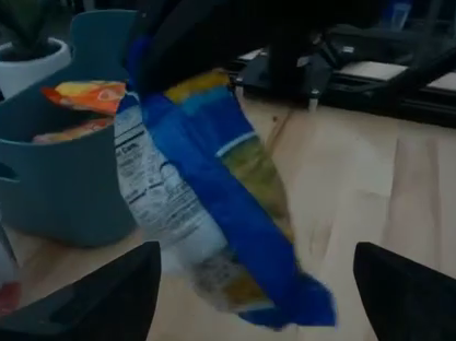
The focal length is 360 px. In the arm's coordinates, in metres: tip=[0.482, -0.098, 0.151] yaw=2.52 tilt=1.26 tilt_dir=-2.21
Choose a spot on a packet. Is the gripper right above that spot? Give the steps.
Packet: at (207, 208)
Going straight down, the gripper lands at: (264, 261)
Error right in the image ≈ -0.018 m
Error up in the image ≈ 0.002 m
Image right, in the arm's axes = (cos(yaw), sin(yaw)) = (cos(2.52), sin(2.52)) = (-0.813, 0.582)
Image up, in the arm's axes = (-sin(yaw), cos(yaw)) = (-0.582, -0.813)
Move = error right × image right + error up × image up = -0.018 × (-0.813, 0.582) + 0.002 × (-0.582, -0.813) = (0.013, -0.012) m
New position = tip + move = (0.482, -0.098) + (0.013, -0.012) = (0.495, -0.110) m
Length of the move = √(0.013² + (-0.012)²) = 0.018 m
Lined up (within 0.02 m)? 0.018 < 0.02, so yes
